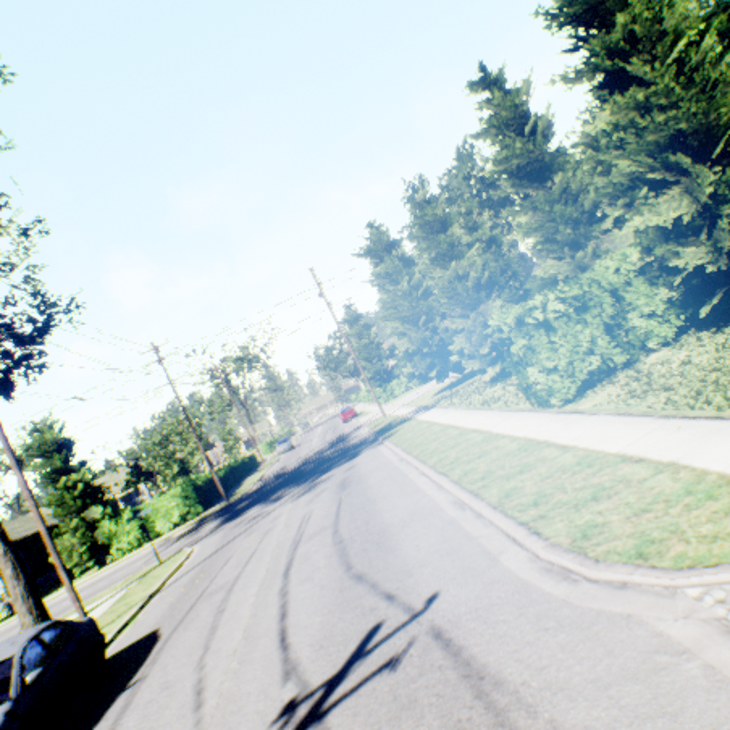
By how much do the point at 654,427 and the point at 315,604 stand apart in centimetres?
613

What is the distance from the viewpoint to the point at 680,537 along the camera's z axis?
4846mm

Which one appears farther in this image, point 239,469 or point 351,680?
point 239,469

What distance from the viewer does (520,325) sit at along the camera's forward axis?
12.7 m

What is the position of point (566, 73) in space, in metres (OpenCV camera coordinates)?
(4.91, -7.11, 11.56)

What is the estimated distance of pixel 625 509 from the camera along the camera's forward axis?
5.92m

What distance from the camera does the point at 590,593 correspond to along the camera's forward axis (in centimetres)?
498

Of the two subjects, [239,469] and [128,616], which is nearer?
[128,616]

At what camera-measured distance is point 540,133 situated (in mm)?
19320

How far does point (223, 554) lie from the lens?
711 inches

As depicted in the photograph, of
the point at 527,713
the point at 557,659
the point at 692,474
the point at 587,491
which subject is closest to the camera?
the point at 527,713

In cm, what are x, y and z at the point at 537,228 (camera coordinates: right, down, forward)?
(686, -544, 1947)

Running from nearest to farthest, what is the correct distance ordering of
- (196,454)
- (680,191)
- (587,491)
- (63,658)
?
(587,491) < (63,658) < (680,191) < (196,454)

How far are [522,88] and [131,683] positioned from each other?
73.0 ft

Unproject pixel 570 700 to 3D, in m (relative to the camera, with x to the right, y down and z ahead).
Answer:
(1.54, 2.46, 3.93)

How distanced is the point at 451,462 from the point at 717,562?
28.7 feet

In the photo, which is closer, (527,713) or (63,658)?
(527,713)

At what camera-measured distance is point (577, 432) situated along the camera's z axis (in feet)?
32.1

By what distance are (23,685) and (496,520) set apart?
7.77 meters

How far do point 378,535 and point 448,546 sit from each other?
2.79 meters

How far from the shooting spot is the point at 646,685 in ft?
12.0

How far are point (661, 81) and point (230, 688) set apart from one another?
43.1 feet

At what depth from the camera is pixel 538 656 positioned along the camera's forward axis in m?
4.58
